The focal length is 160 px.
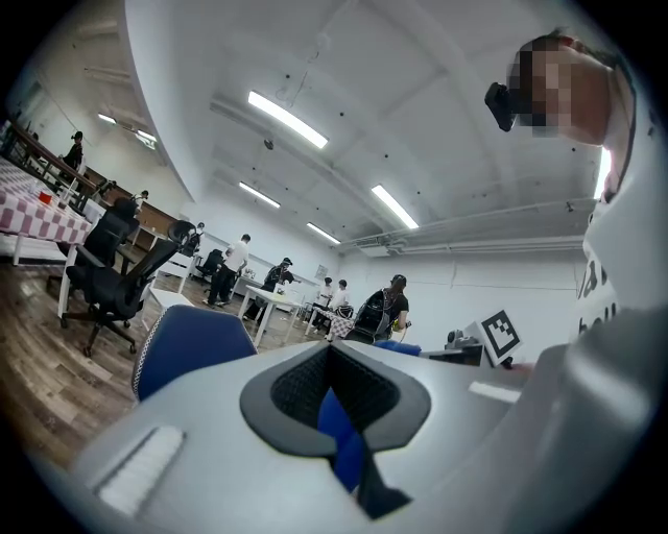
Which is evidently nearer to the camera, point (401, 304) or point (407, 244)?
point (401, 304)

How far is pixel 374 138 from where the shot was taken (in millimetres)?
2259

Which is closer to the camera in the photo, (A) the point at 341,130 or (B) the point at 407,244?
(A) the point at 341,130

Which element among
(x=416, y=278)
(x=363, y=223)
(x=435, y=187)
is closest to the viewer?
(x=435, y=187)

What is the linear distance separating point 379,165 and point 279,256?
422.1cm

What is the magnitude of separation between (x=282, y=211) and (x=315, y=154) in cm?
279.2

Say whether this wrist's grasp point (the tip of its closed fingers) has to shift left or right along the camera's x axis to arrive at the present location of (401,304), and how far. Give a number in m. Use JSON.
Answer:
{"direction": "right", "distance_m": 0.726}

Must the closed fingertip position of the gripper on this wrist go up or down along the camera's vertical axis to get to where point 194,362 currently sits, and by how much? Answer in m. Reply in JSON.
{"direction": "down", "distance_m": 0.254}

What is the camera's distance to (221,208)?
445.0 cm

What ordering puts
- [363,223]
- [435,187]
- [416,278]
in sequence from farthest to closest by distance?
1. [363,223]
2. [416,278]
3. [435,187]

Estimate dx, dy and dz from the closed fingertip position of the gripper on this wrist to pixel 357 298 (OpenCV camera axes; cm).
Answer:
(91.3, 110.2, 476.3)

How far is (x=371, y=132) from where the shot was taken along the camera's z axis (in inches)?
86.15

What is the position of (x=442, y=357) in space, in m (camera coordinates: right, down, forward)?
(0.145, 0.121, 0.157)

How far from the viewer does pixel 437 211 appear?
3148mm

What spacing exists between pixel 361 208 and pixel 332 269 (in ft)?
10.77

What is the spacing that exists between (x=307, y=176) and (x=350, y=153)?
1290mm

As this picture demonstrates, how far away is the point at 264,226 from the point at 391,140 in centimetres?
456.5

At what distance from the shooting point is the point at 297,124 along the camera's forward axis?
1627 millimetres

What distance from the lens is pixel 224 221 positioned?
4529mm

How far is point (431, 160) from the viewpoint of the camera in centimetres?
220.8

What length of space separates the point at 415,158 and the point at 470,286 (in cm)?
270.3

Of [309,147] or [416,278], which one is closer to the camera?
[309,147]

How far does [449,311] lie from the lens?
2662mm

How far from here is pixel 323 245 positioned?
20.746ft

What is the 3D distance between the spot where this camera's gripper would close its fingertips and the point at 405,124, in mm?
3069

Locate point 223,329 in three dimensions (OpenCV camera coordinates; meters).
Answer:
(-0.368, 0.236, 0.472)

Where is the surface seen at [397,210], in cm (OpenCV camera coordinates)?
(123.0, -94.1, 261.0)
